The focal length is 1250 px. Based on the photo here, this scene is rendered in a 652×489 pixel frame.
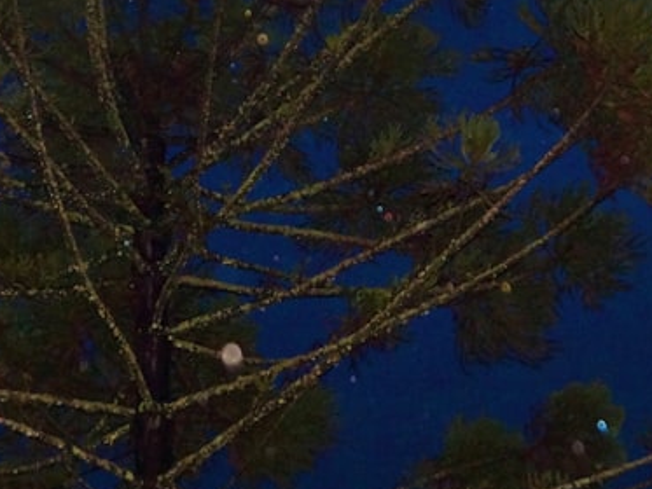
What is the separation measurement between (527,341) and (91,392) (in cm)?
318

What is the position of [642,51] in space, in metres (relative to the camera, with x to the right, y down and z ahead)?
(1.55, -0.95, 6.03)

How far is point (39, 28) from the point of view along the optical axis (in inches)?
343

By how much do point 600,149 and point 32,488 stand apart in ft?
17.2

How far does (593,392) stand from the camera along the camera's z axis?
8951mm

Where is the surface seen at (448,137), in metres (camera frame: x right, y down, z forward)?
(0.65, -0.57, 6.57)

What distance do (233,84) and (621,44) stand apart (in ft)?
13.5

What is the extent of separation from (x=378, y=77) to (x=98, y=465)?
430 cm

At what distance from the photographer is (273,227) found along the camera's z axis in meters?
7.22

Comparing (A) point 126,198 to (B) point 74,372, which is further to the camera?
(B) point 74,372

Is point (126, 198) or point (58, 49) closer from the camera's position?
point (126, 198)

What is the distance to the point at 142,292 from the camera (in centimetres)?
736

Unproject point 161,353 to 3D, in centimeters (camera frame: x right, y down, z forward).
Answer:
(-95, 63, 727)

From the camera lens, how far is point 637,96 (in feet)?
20.6

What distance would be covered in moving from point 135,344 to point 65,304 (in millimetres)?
1881

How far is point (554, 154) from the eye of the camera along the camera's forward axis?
6.28 m

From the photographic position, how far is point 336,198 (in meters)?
8.96

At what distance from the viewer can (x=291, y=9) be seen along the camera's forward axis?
7617 millimetres

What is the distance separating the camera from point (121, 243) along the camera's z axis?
7.16m

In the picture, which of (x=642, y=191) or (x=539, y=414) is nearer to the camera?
(x=642, y=191)

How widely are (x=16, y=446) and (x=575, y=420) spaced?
13.8 ft
